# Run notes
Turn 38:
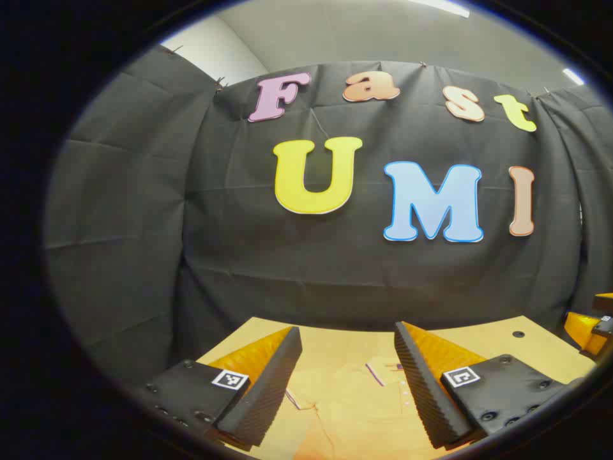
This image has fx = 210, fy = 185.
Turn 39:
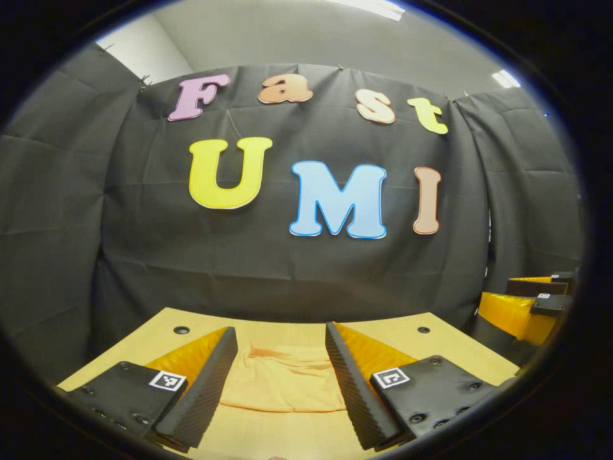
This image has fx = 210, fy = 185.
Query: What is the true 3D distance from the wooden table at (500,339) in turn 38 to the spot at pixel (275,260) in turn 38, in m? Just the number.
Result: 0.88
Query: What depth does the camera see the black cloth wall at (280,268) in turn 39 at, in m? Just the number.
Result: 0.73
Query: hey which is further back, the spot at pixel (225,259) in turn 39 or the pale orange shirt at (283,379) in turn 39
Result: spot at pixel (225,259) in turn 39
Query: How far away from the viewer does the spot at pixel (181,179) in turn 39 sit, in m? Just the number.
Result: 0.70
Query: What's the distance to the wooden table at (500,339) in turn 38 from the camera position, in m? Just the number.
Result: 0.34
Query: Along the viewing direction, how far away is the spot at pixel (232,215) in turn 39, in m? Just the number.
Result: 0.72
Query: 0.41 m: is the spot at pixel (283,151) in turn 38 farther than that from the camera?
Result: Yep
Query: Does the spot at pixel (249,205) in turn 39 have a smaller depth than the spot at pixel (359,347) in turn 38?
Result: Nope
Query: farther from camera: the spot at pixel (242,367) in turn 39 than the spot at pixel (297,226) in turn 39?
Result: Nope
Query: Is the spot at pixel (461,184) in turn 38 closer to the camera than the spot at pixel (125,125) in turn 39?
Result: Yep
